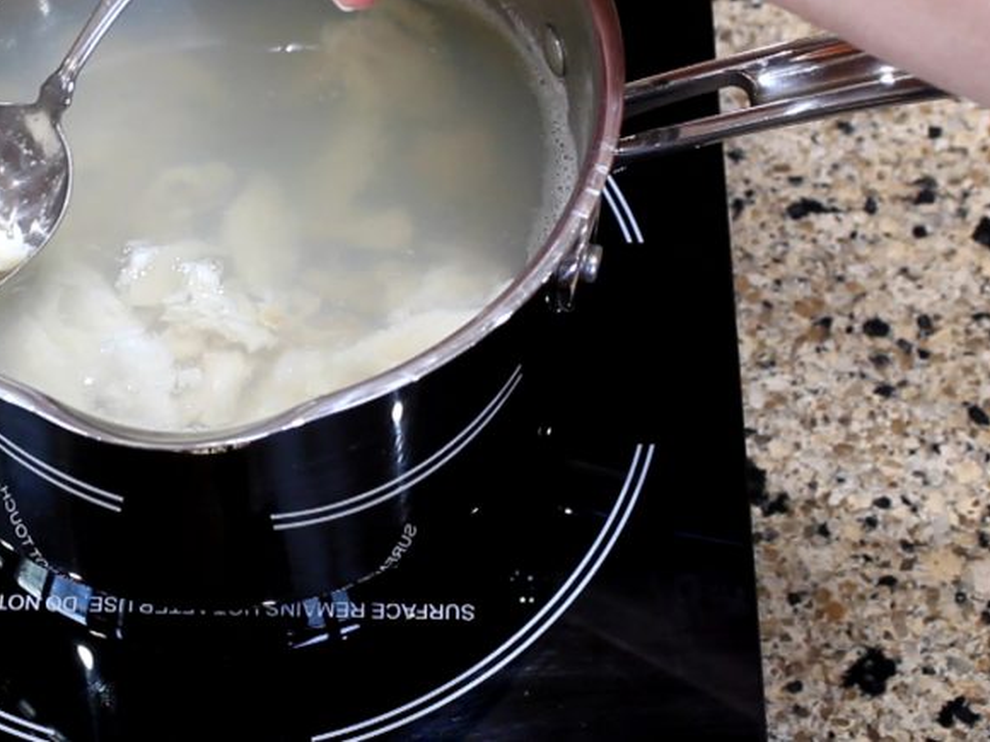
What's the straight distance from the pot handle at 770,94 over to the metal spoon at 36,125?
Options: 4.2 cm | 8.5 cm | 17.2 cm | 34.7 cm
17.2 cm
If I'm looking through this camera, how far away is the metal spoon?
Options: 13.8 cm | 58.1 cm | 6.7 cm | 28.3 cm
58.1 cm
